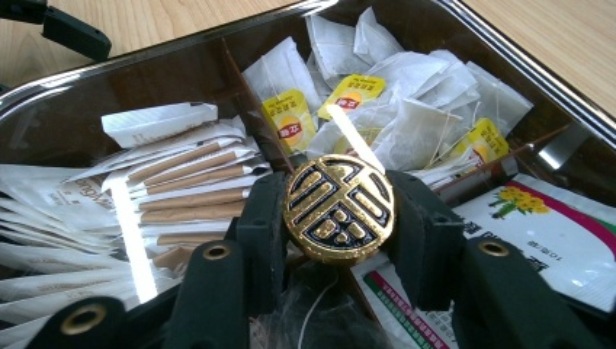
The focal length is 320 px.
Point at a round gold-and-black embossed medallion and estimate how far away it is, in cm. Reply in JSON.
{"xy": [337, 208], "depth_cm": 8.7}
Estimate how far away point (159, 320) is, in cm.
6.3
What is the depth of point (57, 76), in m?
0.145
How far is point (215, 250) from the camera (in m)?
0.069
